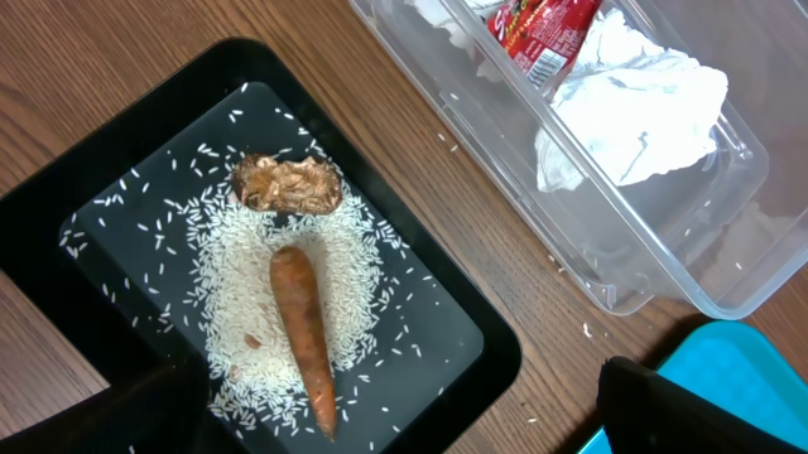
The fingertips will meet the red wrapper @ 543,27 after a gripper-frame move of 95 mm right, 74 mm up and 243 mm forward.
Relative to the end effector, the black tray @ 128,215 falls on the left.
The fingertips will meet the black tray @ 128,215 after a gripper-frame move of 176 mm left, 34 mm down and 165 mm forward.
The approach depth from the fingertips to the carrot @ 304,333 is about 122 mm.
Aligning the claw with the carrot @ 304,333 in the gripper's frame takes 60 mm left and 92 mm down.
